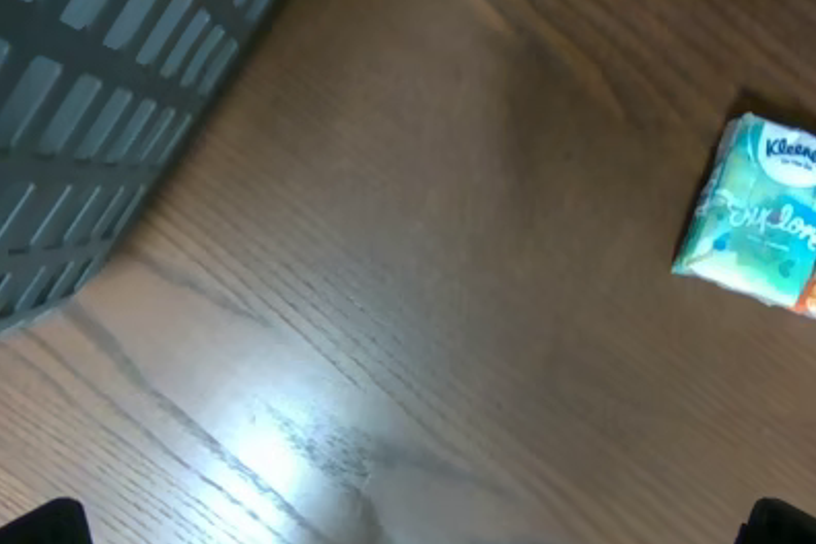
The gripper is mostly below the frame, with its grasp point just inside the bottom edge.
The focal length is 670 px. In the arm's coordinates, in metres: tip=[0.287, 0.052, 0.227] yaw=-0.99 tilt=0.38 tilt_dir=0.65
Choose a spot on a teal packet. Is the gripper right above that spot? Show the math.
Teal packet: at (771, 192)
Where the gripper would land: (421, 337)
Gap right in the picture ≈ 0.150 m
Gap up in the picture ≈ 0.069 m
Picture right, in the arm's axes = (cos(yaw), sin(yaw)) = (cos(-0.99), sin(-0.99)) = (0.549, -0.836)
Picture up, in the arm's axes = (-sin(yaw), cos(yaw)) = (0.836, 0.549)
Move = gap right · picture right + gap up · picture up = 0.150 · (0.549, -0.836) + 0.069 · (0.836, 0.549) = (0.140, -0.088) m
Target = tip + move = (0.287, 0.052) + (0.140, -0.088) = (0.427, -0.036) m
Length of the move = √(0.140² + (-0.088)²) = 0.165 m
Lined up (within 0.02 m)? 0.165 ≥ 0.02, so no
